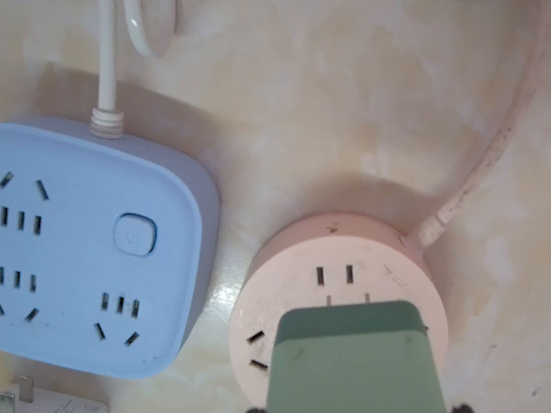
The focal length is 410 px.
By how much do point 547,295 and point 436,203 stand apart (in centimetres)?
7.8

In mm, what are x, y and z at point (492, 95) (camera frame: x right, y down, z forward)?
(99, -47, 170)

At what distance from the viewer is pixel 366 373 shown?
92mm

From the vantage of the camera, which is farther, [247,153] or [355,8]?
[247,153]

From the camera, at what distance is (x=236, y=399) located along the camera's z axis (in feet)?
0.769

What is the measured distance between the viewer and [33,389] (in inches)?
9.72

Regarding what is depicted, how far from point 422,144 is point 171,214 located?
0.371 feet

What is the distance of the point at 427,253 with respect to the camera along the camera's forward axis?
0.195 m

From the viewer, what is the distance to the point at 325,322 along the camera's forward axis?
0.354 ft

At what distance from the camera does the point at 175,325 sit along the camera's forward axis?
0.191 m

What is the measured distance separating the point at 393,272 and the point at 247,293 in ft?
0.208

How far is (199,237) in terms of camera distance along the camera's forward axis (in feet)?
0.583

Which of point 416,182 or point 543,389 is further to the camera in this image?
point 543,389

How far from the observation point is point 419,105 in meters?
0.176

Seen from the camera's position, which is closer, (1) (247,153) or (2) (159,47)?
(2) (159,47)

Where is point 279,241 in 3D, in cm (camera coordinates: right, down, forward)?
(0.3, 1.5, 18.6)

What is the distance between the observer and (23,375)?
24.8 centimetres

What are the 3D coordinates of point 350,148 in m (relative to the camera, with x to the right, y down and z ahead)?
(0.036, -0.025, 0.187)

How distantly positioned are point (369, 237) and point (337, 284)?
0.024 metres

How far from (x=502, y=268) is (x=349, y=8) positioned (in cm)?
13.9

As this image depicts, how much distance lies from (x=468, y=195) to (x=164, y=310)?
14.1 centimetres
